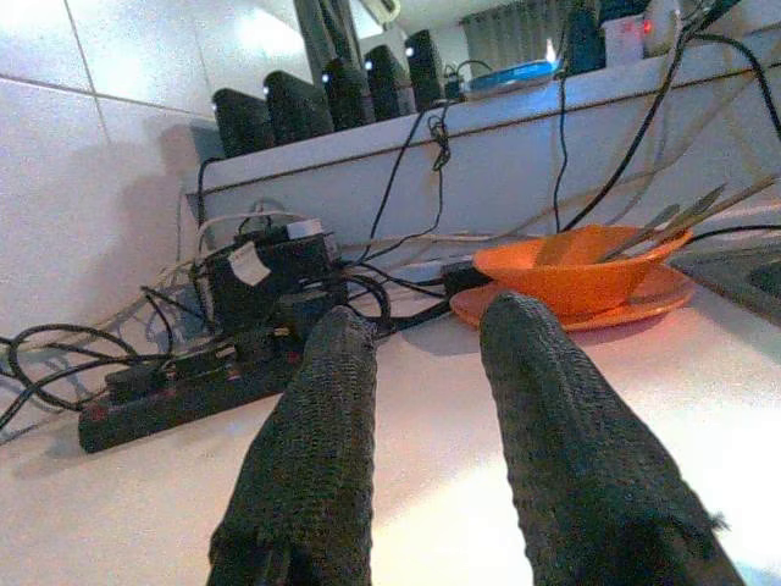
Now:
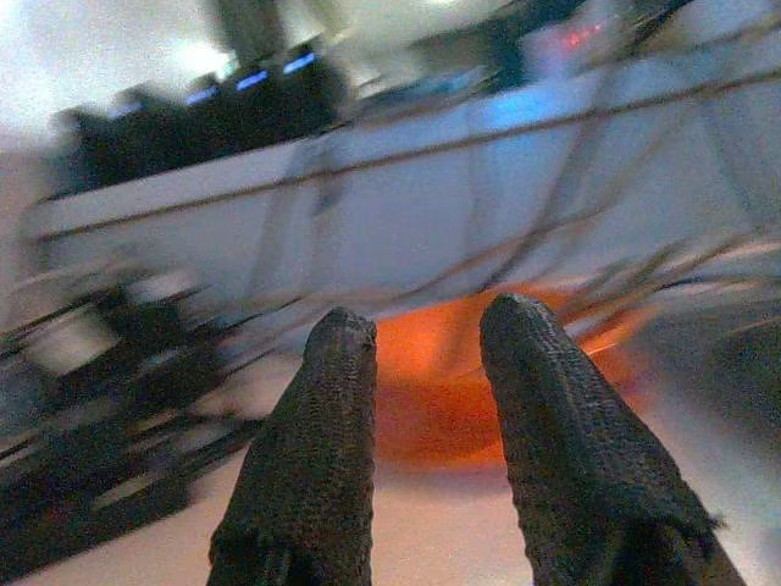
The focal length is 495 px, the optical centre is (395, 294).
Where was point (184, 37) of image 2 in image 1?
[284, 25]
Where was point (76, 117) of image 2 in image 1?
[227, 97]
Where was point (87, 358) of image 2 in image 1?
[259, 278]
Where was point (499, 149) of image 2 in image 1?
[578, 120]
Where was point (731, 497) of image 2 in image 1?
[749, 342]
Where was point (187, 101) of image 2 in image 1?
[313, 84]
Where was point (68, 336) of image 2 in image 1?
[246, 261]
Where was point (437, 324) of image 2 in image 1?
[529, 254]
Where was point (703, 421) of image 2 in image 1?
[736, 310]
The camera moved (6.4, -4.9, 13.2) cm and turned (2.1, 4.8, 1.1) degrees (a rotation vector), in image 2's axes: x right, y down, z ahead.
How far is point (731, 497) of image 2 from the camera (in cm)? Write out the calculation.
Same point in image 1: (749, 342)
Lens distortion: small
Corrected for the turn = (749, 342) rotated by (-2.1, -4.8, -1.1) degrees = (692, 351)
Parallax in y = 351 - 497 = -146 px
Pixels from centre = 351 - 294 = 57 px
Depth = (focal length × move down - pixels from centre × move ahead) / parallax = (495 × (-4.9) - 57 × 13.2) / (-146) = (-2425.5 - 752.4) / (-146) = -3177.9 / (-146) = 21.8 cm
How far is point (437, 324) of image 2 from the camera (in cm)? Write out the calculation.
Same point in image 1: (529, 254)
Lens distortion: small
Corrected for the turn = (529, 254) rotated by (-2.1, -4.8, -1.1) degrees = (485, 271)
Parallax in y = 271 - 324 = -53 px
Pixels from centre = 271 - 294 = -23 px
Depth = (focal length × move down - pixels from centre × move ahead) / parallax = (495 × (-4.9) - (-23) × 13.2) / (-53) = (-2425.5 - (-303.6)) / (-53) = -2121.9 / (-53) = 40.0 cm
